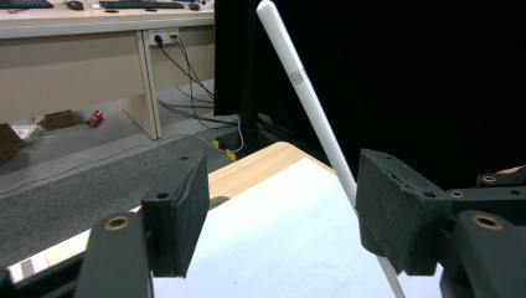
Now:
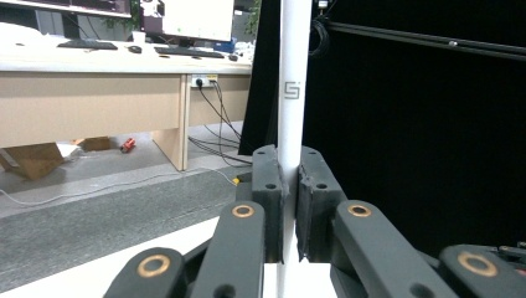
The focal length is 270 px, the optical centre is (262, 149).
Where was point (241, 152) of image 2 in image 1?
[217, 112]
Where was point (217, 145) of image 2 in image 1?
[192, 108]
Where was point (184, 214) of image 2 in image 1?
hidden
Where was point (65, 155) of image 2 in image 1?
[24, 137]
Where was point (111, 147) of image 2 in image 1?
[76, 122]
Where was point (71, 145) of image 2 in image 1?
[30, 125]
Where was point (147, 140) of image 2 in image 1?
[116, 111]
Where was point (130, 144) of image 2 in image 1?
[98, 117]
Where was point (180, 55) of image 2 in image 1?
[131, 8]
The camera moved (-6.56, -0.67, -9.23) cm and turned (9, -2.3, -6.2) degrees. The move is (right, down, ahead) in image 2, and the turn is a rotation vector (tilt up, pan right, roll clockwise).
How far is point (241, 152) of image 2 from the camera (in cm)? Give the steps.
Match in image 1: (217, 112)
Lens distortion: small
With the camera's turn undone = (217, 112) rotated by (-9, 2.3, 6.2) degrees = (230, 151)
Shift in x = 230 - 241 = -11 px
Pixels from centre = 230 - 262 = -32 px
Depth = (focal length * move right - pixels from centre * move ahead) / shift = (270 * (-6.56) - (-32) * (-9.23)) / (-11) = (-1771.2 - 295.36) / (-11) = -2066.56 / (-11) = 187.9 cm
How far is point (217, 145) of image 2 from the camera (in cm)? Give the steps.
Match in image 1: (192, 108)
Lens distortion: small
With the camera's turn undone = (192, 108) rotated by (-9, 2.3, 6.2) degrees = (207, 144)
Shift in x = 207 - 217 = -10 px
Pixels from centre = 207 - 262 = -55 px
Depth = (focal length * move right - pixels from centre * move ahead) / shift = (270 * (-6.56) - (-55) * (-9.23)) / (-10) = (-1771.2 - 507.65) / (-10) = -2278.85 / (-10) = 227.9 cm
